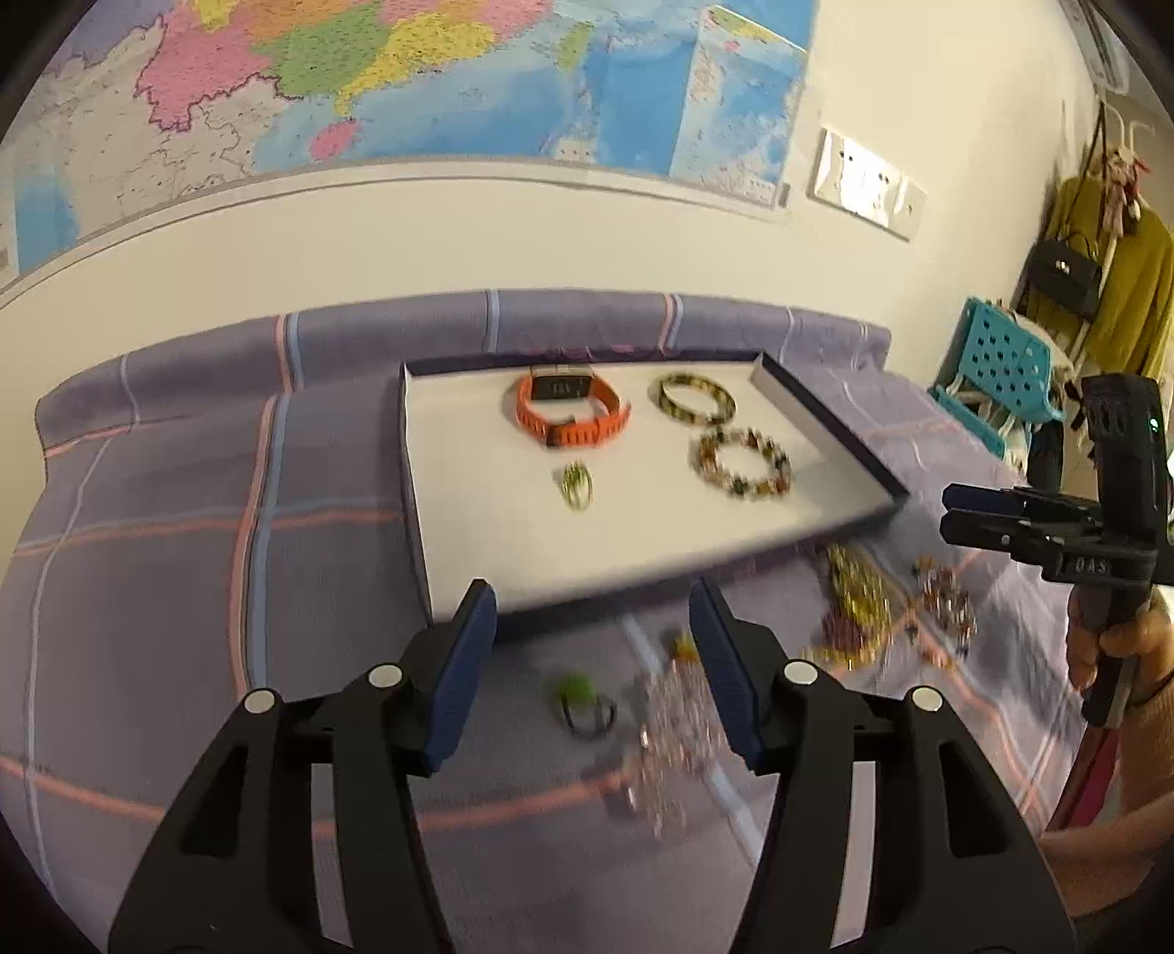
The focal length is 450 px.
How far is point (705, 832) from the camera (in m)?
0.123
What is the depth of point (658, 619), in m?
0.195
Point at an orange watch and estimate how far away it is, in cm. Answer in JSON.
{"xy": [560, 385], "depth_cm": 29.8}
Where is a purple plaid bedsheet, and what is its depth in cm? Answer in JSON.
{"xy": [213, 541], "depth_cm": 16.9}
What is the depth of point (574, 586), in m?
0.200
